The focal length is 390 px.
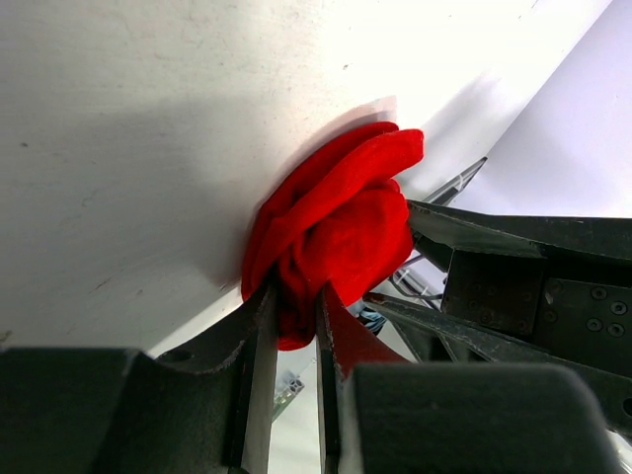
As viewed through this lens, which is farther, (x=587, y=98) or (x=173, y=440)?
(x=587, y=98)

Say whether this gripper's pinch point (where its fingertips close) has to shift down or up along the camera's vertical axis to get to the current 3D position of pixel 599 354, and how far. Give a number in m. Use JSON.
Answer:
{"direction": "down", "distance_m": 0.034}

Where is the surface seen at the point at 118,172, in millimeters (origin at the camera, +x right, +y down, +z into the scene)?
(-33, -11, 65)

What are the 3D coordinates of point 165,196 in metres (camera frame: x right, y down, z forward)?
(-0.030, -0.009, 0.078)

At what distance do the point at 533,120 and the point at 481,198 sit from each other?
16.3 centimetres

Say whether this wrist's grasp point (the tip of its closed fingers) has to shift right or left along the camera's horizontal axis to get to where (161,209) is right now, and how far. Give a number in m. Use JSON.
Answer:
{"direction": "left", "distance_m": 0.026}

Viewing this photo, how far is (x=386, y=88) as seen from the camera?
0.129 metres

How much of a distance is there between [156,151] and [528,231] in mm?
168

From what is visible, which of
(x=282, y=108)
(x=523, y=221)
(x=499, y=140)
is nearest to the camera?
(x=282, y=108)

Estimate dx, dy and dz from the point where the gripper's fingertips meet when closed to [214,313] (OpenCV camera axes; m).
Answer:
(-0.033, 0.011, 0.001)

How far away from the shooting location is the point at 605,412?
154 mm

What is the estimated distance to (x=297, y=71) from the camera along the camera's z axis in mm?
84

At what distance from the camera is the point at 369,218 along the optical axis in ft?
0.493

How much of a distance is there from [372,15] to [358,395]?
3.53 inches

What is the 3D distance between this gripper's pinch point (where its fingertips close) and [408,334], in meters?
0.080

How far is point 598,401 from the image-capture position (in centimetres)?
15.6

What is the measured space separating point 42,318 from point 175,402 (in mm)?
48

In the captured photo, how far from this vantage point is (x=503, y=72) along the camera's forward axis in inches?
10.42

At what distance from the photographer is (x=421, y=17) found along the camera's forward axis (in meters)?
0.112

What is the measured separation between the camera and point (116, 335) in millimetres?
102

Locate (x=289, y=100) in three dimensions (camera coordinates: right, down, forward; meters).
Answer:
(-0.006, -0.032, 0.090)

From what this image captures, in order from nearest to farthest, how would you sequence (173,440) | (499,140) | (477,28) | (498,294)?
(173,440) → (477,28) → (498,294) → (499,140)

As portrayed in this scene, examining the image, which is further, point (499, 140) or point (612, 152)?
point (499, 140)

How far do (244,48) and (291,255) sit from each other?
77mm

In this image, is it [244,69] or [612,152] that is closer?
[244,69]

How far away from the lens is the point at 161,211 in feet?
0.265

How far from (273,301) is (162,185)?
0.051 metres
